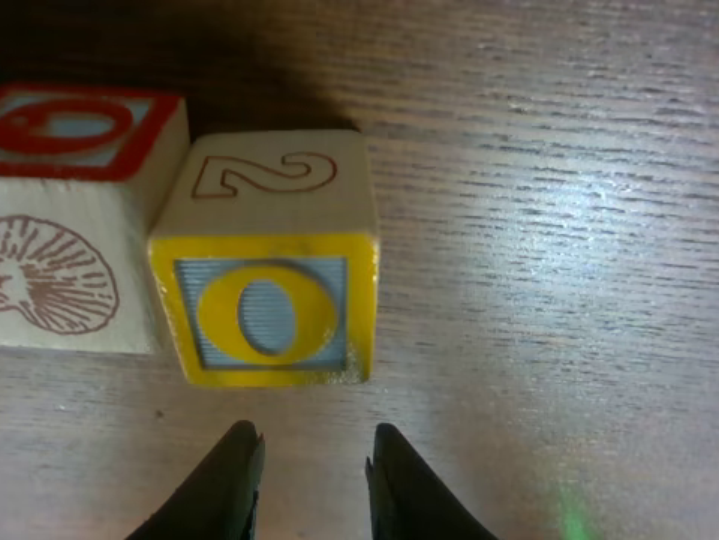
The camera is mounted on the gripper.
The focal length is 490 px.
Am I right that the point at (460,294) is closer to the camera than the point at (69,108), or not? Write 1 for yes and 0 for no.
0

is the point at (135,264) nearer to camera compared to the point at (596,114)
Write 1 for yes and 0 for no.
1

Estimate the true distance between the point at (435,36) and the point at (69,108). Answer in millimetres.
Straight line: 56 mm.

Find the depth of the point at (435,36). Answer in millimetres.
The camera is 75 mm from the point at (435,36).

the depth at the point at (111,104), in millimetres?
The depth is 70 mm.

What's the depth of the point at (117,30) in this frame, in millimetres?
It's 70 mm away.

Length of the straight line joining the point at (111,104) and the point at (135,264), in millimetres?
Somewhere around 27 mm.

